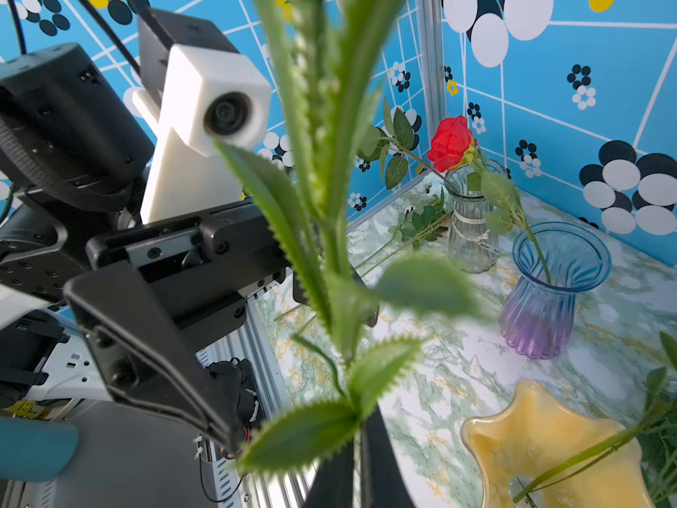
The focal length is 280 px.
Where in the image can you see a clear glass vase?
[471,220]

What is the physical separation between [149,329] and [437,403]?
1.615 feet

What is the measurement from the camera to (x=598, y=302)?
0.499 metres

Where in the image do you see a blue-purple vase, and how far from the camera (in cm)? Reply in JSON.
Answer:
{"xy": [550, 290], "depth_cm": 33.9}

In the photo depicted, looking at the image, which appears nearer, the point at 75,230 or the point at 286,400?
the point at 75,230

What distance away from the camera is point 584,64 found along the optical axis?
1.426ft

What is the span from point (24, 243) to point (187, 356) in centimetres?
17.0

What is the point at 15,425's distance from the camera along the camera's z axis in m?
0.603

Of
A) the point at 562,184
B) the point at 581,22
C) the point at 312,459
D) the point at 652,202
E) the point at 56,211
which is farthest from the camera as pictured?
the point at 562,184

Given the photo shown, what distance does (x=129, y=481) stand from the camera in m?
0.576

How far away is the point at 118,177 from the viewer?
0.175 metres

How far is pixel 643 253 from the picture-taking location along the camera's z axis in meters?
0.515

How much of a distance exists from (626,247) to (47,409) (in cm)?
133.4

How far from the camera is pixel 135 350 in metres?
0.114

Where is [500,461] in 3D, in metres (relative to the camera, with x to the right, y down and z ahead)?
(0.170, 0.203, 0.296)

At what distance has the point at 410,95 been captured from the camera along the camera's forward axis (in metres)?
0.738

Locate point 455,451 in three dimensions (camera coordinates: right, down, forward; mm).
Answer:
(182, 285, 440)

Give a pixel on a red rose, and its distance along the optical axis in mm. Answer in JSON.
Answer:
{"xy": [450, 142], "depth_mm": 400}

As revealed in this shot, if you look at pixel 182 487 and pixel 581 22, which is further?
pixel 182 487

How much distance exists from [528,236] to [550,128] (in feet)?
1.020
